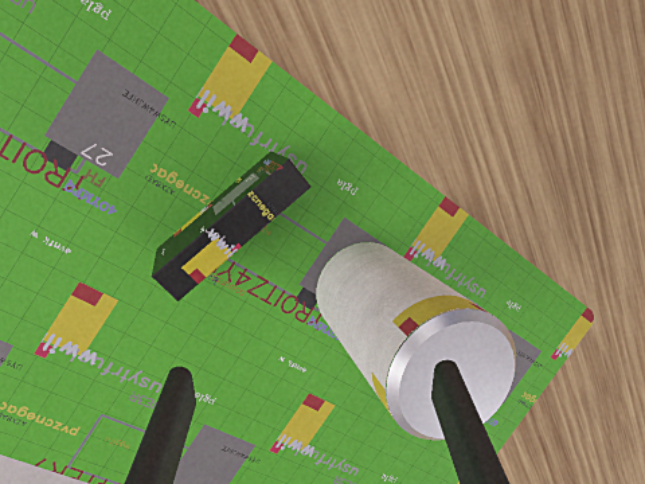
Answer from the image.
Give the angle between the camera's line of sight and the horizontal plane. ~68 degrees
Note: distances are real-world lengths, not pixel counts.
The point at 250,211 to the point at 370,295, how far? ~0.075 metres
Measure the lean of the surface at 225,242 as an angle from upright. ~90 degrees
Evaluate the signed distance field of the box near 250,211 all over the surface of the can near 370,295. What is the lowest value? ~0.059 metres
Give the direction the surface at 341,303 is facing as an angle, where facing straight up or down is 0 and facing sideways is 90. ~90 degrees
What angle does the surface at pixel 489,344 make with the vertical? ~90 degrees
